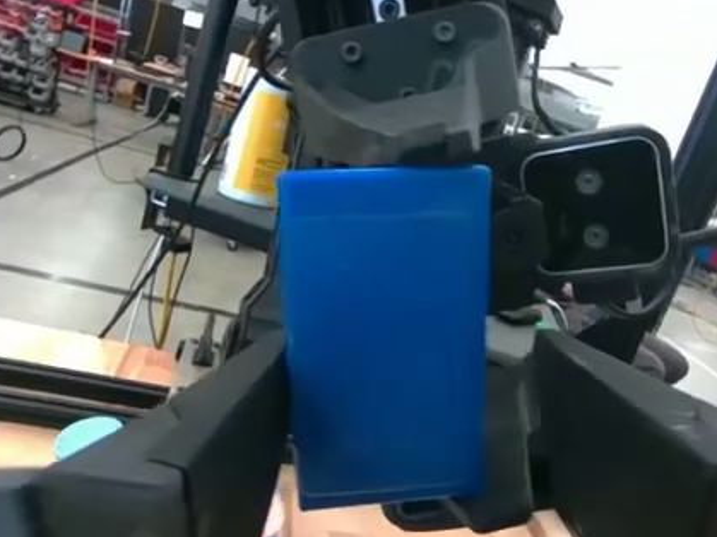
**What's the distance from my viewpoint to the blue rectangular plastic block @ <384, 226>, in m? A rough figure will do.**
~0.09 metres.

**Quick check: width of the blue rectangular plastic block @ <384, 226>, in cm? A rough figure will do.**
~3 centimetres.

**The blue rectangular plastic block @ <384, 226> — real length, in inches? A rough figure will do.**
~2 inches.

